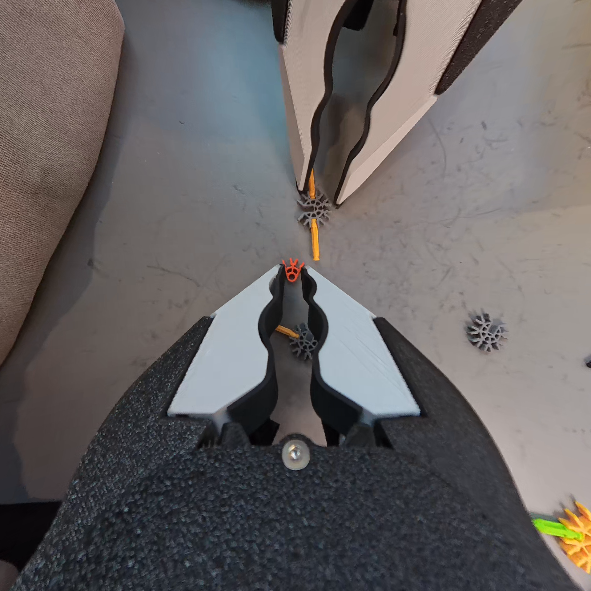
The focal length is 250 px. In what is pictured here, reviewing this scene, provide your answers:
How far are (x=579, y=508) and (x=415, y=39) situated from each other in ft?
0.845

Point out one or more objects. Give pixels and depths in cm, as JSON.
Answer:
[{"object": "yellow rod", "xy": [286, 331], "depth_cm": 15.1}, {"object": "small orange connector", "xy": [292, 272], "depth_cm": 15.3}]

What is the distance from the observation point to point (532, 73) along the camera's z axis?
15.4 centimetres

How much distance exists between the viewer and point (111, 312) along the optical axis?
0.519 feet

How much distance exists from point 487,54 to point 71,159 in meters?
0.256

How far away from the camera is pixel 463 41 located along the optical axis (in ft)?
0.299

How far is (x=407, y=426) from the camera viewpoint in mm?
61

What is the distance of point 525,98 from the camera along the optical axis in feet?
0.504

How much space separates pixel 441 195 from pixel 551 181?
0.067m

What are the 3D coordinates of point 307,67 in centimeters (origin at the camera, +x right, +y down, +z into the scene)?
(0.5, -9.8, 10.6)

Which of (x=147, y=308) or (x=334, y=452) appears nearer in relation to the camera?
(x=334, y=452)

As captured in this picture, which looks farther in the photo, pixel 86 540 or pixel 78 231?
pixel 78 231

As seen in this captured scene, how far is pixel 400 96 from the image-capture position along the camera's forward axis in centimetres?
10.5

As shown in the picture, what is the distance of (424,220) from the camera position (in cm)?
15.4

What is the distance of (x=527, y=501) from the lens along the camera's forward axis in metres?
0.149

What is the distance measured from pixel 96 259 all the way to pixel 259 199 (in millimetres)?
112

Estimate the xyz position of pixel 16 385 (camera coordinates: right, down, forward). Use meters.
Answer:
(-0.179, 0.058, 0.159)

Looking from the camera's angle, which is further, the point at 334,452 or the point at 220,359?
the point at 220,359
